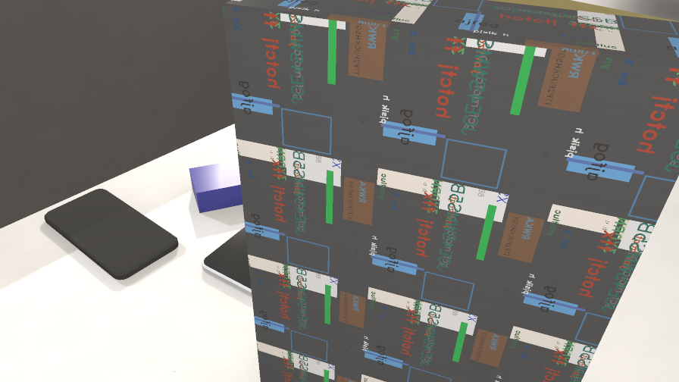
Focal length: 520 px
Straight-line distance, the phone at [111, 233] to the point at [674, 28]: forty-eight centimetres.
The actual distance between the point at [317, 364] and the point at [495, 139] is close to twenty centimetres.
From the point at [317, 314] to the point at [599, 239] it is sixteen centimetres.
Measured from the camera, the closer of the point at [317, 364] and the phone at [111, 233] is the point at [317, 364].
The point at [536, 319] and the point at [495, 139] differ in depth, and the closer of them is the point at [495, 139].
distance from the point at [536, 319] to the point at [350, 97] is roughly fourteen centimetres
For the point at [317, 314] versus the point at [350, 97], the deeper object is the point at [317, 314].
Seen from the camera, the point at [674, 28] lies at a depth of twenty-one centimetres.
